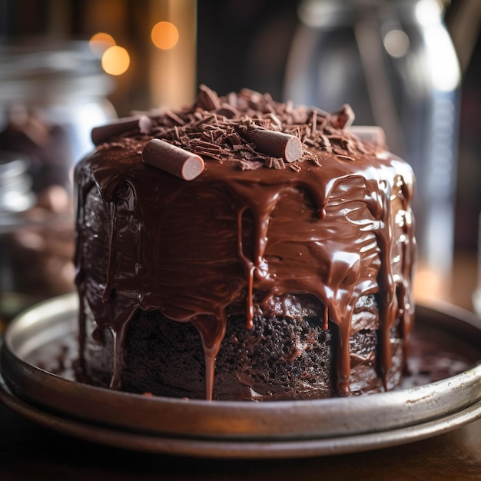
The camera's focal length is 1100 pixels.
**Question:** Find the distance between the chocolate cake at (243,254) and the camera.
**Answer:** ~476 mm.

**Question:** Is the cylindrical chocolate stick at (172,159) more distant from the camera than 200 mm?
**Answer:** Yes.

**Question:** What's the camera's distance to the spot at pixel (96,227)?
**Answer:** ~522 mm.

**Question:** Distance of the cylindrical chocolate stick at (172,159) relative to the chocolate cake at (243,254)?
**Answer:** ~51 mm.

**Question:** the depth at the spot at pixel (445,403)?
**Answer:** ~459 mm.

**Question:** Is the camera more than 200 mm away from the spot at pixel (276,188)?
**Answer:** Yes.

